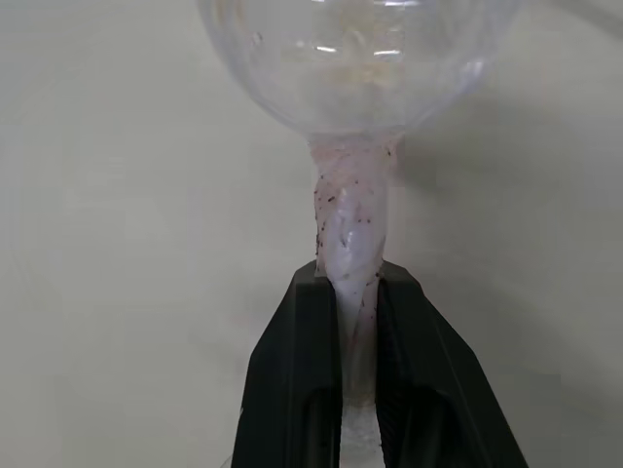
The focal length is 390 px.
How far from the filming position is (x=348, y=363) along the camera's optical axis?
0.242 ft

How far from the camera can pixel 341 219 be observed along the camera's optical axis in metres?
0.072

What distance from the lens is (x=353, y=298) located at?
2.88 inches

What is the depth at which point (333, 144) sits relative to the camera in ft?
0.247

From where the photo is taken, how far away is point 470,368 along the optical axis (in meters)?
0.062

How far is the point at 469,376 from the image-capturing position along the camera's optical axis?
62mm

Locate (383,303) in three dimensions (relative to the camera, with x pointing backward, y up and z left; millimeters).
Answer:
(-72, -13, -14)

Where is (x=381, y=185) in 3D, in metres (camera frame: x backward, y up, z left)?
(-0.075, 0.009, -0.014)

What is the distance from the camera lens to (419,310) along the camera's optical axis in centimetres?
6.9

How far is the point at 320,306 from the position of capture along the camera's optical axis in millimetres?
69

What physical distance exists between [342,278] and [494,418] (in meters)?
0.033

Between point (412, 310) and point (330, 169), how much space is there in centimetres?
3.0

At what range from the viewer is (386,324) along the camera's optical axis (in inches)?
2.71

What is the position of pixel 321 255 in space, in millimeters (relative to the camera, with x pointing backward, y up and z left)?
(-76, -4, -3)
